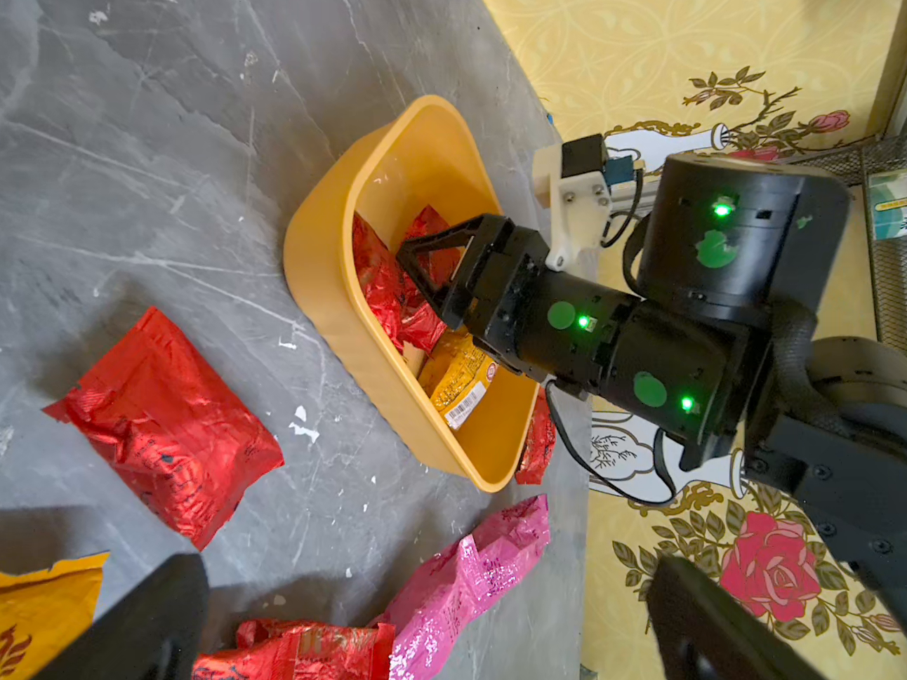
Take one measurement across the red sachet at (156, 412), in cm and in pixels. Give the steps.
True size ≈ 8.4 cm
Opposite edges: (100, 360), (243, 493)
Size in pixels = sqrt((243 - 100)^2 + (493 - 360)^2) = 195 px
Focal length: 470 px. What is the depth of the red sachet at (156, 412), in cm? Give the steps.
Depth = focal length * true size / size in pixels = 470 * 8.4 / 195 = 20.2 cm
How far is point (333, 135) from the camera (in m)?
0.309
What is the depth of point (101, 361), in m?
0.182
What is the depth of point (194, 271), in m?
0.230
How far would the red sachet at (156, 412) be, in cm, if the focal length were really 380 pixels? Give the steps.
Depth = focal length * true size / size in pixels = 380 * 8.4 / 195 = 16.4 cm
